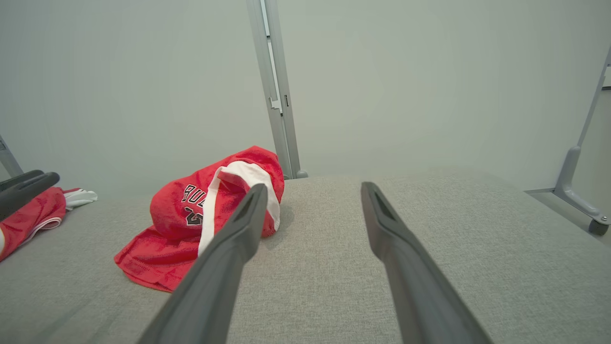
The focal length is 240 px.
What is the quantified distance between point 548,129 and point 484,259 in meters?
0.817

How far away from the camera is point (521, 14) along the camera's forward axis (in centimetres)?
61.7

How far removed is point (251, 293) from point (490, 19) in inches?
34.53

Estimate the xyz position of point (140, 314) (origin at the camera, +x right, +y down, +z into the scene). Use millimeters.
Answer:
(-174, 152, 242)

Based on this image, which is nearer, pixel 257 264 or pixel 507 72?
pixel 257 264

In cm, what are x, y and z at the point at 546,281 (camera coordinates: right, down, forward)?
(24.0, 10.9, 22.2)

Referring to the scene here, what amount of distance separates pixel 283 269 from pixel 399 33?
2.256ft

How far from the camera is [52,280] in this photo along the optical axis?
299mm

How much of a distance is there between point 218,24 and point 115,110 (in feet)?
1.413

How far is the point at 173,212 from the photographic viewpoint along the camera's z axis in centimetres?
28.9

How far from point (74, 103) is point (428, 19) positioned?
3.585 ft

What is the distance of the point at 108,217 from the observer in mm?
437

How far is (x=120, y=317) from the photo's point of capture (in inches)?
9.47

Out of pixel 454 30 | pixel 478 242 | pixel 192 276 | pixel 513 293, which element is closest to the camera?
pixel 192 276

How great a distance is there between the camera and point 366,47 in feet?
2.184

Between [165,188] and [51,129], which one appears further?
[51,129]

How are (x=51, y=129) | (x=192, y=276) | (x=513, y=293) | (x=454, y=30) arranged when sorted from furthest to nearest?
(x=51, y=129) → (x=454, y=30) → (x=513, y=293) → (x=192, y=276)

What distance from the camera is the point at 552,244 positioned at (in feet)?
0.860

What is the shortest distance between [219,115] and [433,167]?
0.616 metres

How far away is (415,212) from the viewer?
0.342m

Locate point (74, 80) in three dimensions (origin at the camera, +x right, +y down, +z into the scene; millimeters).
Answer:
(-709, -278, 690)

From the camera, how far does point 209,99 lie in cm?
71.9
